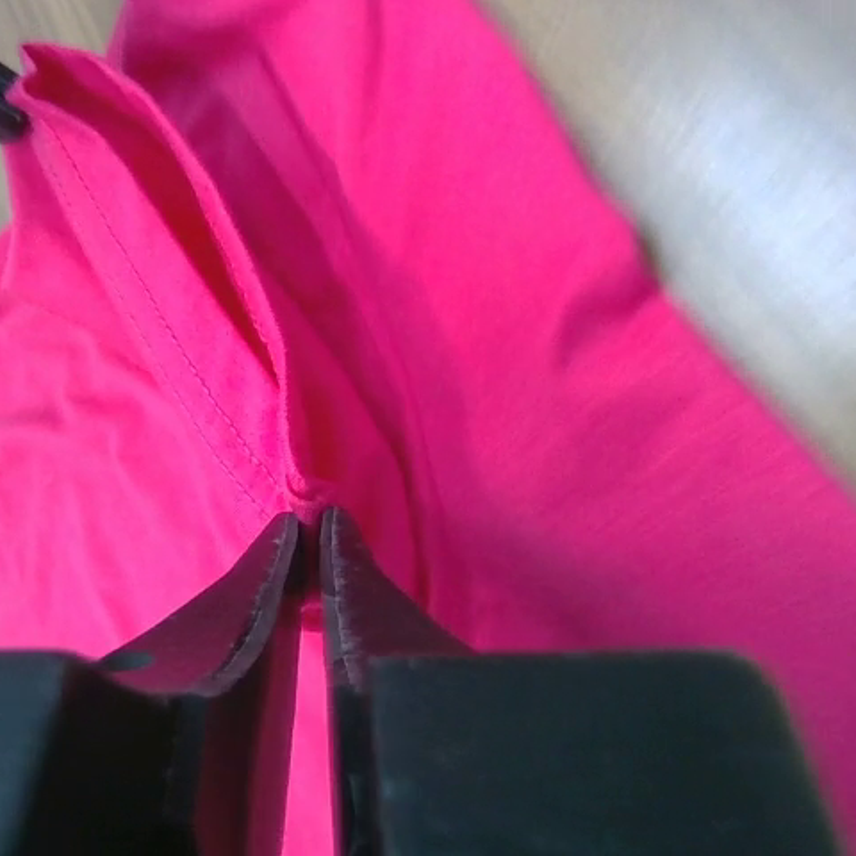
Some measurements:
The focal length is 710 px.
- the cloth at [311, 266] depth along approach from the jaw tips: 0.076 m
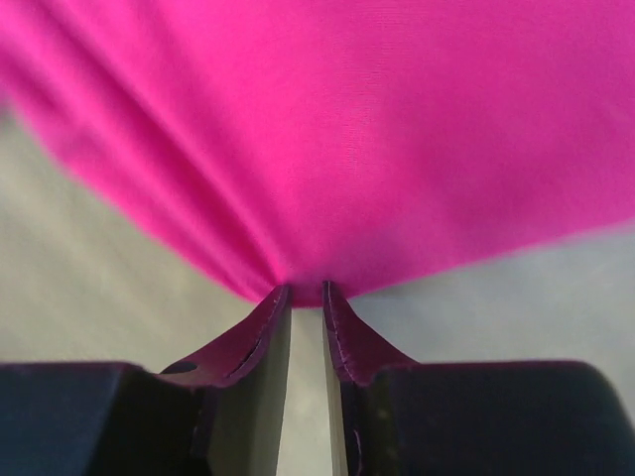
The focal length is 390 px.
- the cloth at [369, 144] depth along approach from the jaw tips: 0.015 m
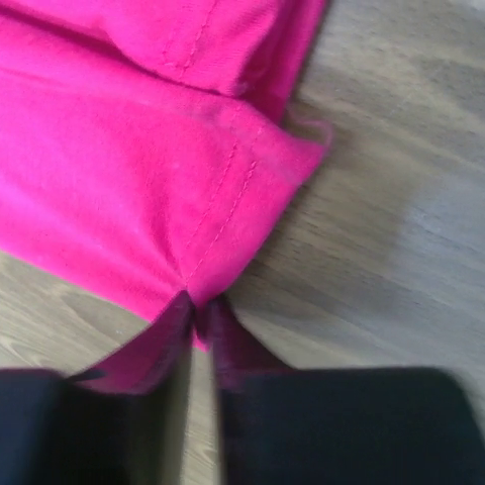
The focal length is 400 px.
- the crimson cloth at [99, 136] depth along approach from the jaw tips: 0.029 m
